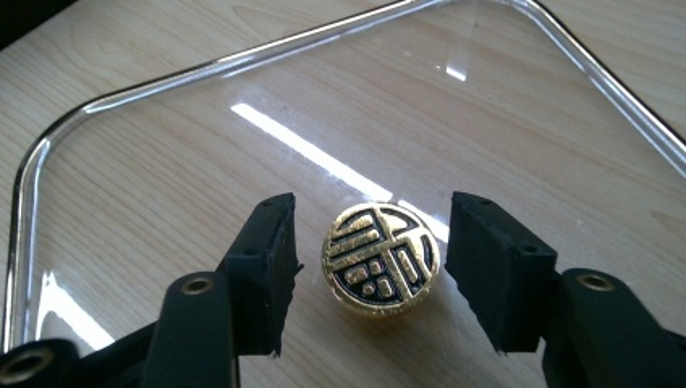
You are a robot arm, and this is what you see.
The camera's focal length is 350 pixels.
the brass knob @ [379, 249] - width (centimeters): 3.2
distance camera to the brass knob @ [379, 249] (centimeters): 10.2
